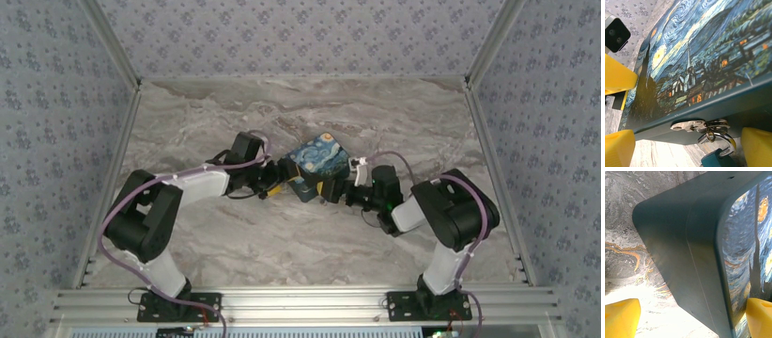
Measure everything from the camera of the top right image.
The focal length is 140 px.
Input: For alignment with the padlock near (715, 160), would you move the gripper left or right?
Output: Right
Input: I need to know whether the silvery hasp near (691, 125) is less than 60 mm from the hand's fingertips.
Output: Yes
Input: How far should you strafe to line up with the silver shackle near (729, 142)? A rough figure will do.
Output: Right: 25 mm
